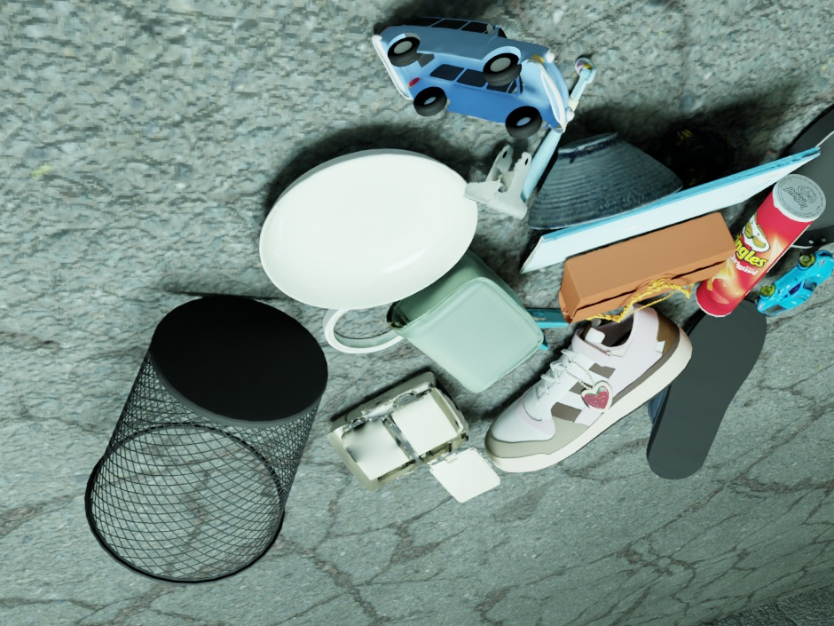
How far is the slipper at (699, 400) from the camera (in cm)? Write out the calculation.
Opposite edges: (745, 300), (657, 475)
Real size across the line of sight ≈ 26.1 cm
Size in the image = √((745 - 657)² + (475 - 300)²) = 196 px
Focal length ≈ 810 px
Distance from the camera = focal length × real size / size in the image = 810 × 26.1 / 196 = 107.9 cm
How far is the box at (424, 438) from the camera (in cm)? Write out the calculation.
Opposite edges: (395, 386), (463, 502)
Real size across the line of sight ≈ 15.9 cm
Size in the image = √((463 - 395)² + (502 - 386)²) = 134 px
Distance from the camera = focal length × real size / size in the image = 810 × 15.9 / 134 = 96.1 cm
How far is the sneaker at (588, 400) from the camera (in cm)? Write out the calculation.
Opposite edges: (488, 456), (674, 323)
Real size across the line of sight ≈ 27.7 cm
Size in the image = √((674 - 488)² + (456 - 323)²) = 229 px
Distance from the camera = focal length × real size / size in the image = 810 × 27.7 / 229 = 98.0 cm
